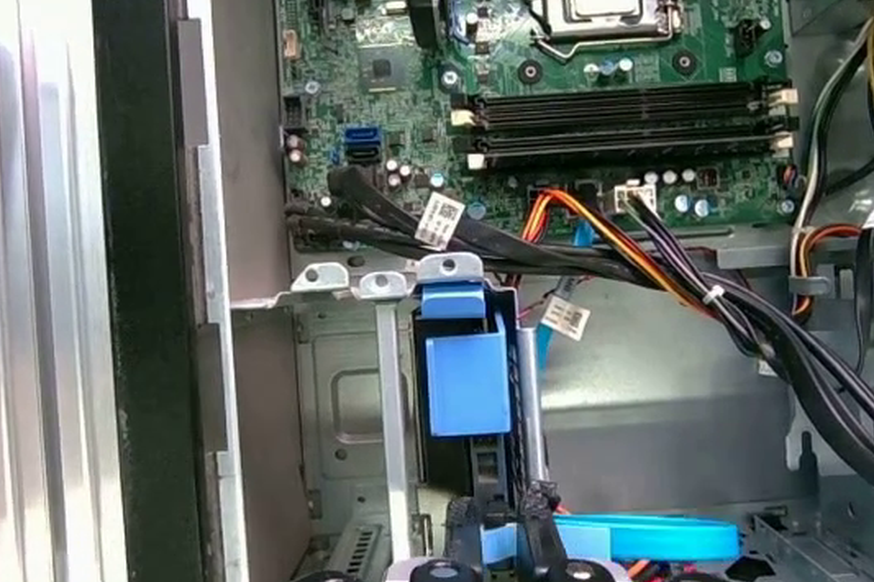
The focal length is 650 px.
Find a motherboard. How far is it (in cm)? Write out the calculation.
Pixel: (499, 36)
Edges: (279, 51), (784, 51)
Span in the image = 784 − 279 = 505 px
Real span ≈ 24.7 cm
Depth = focal length × real span ÷ span in the image = 650 × 24.7 ÷ 505 = 31.8 cm
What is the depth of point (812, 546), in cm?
29.1
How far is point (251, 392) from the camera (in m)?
0.250
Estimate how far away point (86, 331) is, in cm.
33.3
